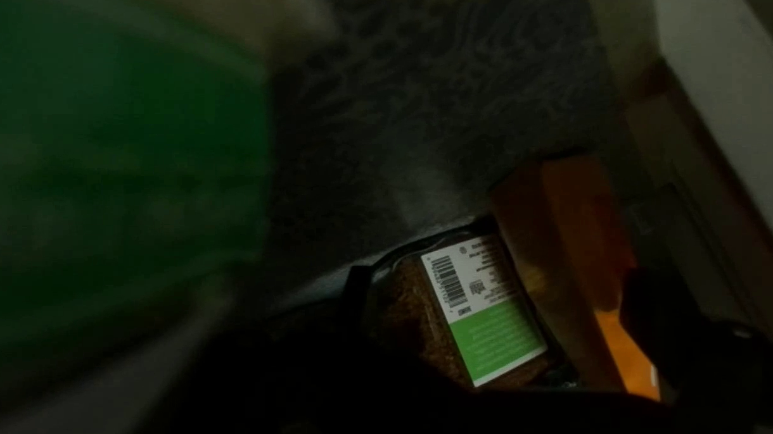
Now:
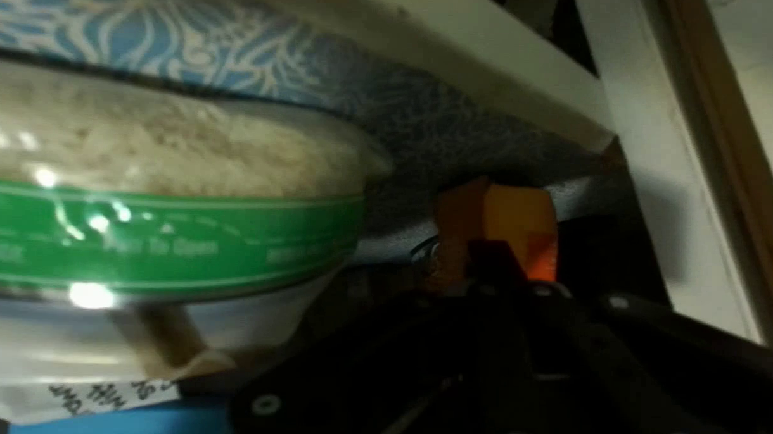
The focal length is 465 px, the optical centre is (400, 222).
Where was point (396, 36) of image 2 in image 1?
out of view
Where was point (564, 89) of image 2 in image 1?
out of view
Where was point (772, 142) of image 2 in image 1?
out of view
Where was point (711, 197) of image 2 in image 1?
out of view
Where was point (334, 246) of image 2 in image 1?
moved
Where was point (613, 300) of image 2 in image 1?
on the gripper
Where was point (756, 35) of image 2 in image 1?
out of view
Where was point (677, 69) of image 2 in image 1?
out of view
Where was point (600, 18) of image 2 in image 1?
out of view
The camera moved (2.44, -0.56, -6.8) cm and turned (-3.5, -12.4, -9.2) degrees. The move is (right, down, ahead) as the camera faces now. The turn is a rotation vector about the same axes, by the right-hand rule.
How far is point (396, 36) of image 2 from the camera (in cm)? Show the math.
In image 1: out of view, so can't triangulate
Estimated depth ≈ 9.3 cm
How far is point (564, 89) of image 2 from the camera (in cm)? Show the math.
In image 1: out of view, so can't triangulate
Estimated depth ≈ 14.4 cm
